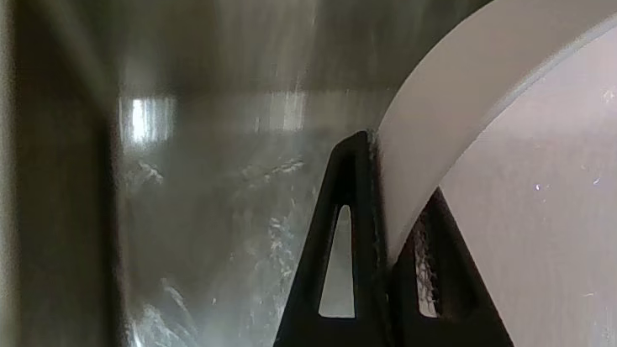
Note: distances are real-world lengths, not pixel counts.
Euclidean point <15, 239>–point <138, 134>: 22.9 centimeters
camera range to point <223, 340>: 43.2 centimeters
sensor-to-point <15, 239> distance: 23.4 centimeters
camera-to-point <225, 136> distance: 46.9 centimeters
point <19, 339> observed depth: 22.8 centimeters
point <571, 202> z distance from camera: 16.2 centimeters
